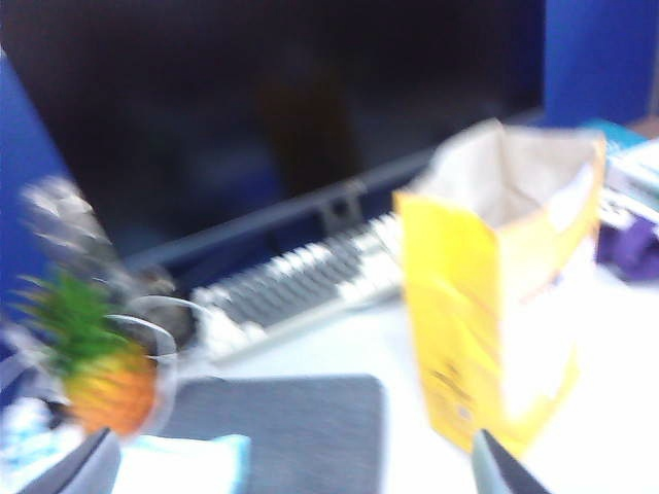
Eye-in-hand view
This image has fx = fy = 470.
how far do I still have to push forward to be even with the bag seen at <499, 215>
Answer:
~34.8 centimetres.
Left or right: where is the bag relative to the jaws?
Answer:
Right.
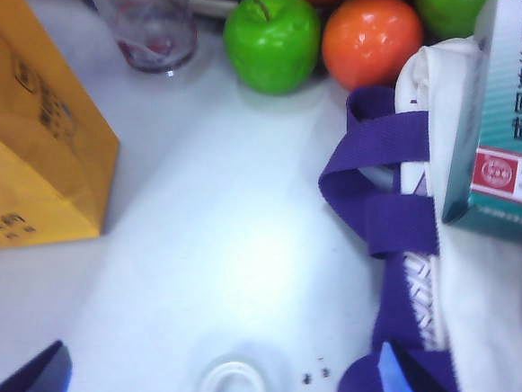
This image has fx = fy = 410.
how far do I still have to push forward to be even with the teal box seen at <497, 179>
Answer:
~10.7 centimetres.
Left or right: where is the teal box relative to the jaws?
Answer:
Right.
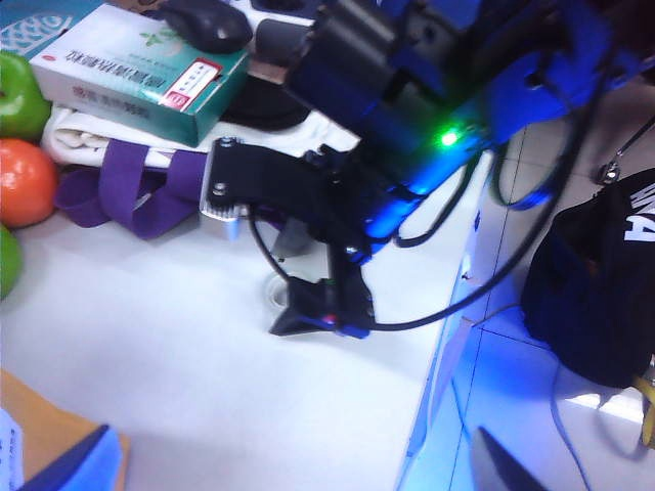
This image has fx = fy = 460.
how far do I still have to push forward to be even with the teal box seen at <121, 67>
Answer:
~35.0 centimetres.
Left or right: where is the teal box seen at <121, 67> relative to the jaws?
Answer:
Left.
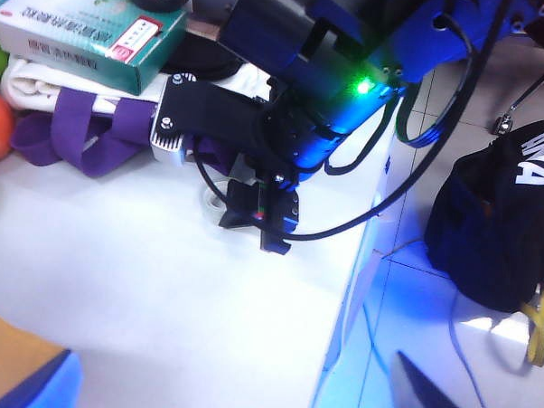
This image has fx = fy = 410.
how far do I still have to push forward to be even with the teal box seen at <70, 23>
Answer:
~34.7 centimetres.
Left or right: where is the teal box seen at <70, 23> relative to the jaws?
Answer:
Left.
